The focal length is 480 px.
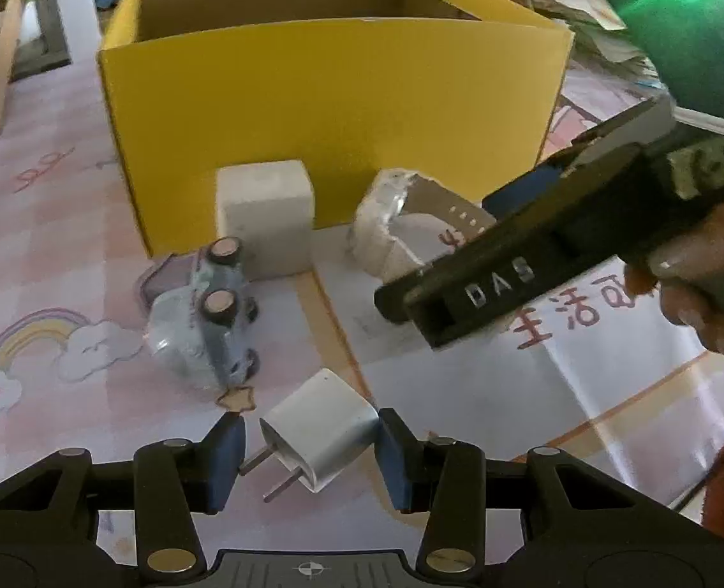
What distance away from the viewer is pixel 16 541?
51 mm

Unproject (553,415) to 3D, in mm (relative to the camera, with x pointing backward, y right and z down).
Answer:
(-197, 87, 53)

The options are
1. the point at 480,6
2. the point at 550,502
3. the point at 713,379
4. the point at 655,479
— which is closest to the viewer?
the point at 550,502

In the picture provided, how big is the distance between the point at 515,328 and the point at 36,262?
0.876 feet

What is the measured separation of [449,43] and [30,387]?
0.254 m

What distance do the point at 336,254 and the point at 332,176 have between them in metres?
0.041

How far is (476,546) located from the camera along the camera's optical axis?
63 mm

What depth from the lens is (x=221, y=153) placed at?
205mm

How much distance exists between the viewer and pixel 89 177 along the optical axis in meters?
0.287

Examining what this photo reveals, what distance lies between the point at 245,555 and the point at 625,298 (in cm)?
26.2

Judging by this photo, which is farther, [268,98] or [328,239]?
[328,239]

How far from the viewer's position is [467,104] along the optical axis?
23.3cm

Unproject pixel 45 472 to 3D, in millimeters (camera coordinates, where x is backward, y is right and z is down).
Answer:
(-74, -62, 36)

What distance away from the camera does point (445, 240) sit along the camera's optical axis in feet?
0.878

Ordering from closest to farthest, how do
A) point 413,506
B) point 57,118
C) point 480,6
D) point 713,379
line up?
point 413,506 → point 713,379 → point 480,6 → point 57,118

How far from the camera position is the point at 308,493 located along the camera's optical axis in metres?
0.165

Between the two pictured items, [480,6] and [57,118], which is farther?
[57,118]

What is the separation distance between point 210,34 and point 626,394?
247mm

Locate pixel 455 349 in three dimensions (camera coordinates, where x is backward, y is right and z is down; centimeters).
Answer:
(-21.7, 4.4, 2.5)

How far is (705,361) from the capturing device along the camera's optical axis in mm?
225

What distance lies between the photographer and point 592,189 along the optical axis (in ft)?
0.383

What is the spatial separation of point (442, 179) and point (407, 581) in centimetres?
23.9
